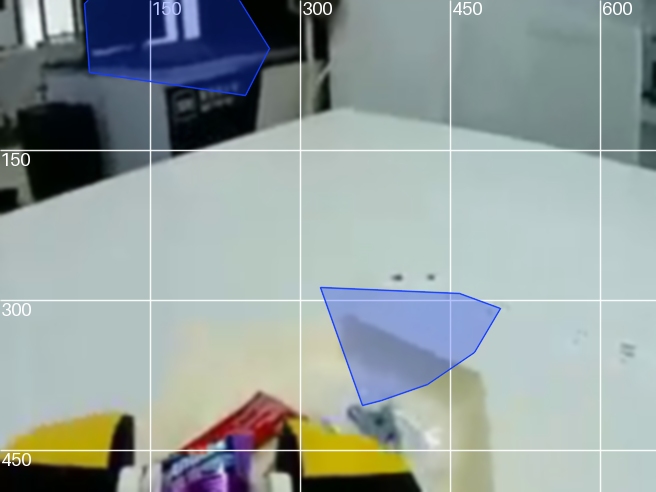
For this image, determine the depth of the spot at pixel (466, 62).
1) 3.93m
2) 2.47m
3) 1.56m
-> 2
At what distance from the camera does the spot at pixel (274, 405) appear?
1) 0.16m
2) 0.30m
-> 2
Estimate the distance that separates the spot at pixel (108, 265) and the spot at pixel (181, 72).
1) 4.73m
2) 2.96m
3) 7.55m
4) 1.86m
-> 4
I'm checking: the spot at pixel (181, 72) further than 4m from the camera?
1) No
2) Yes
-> 1
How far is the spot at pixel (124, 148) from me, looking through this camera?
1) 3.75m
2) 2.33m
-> 2
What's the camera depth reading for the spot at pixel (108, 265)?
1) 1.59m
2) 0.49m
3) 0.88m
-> 2
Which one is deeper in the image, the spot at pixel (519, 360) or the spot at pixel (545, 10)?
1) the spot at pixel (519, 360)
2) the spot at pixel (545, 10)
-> 2
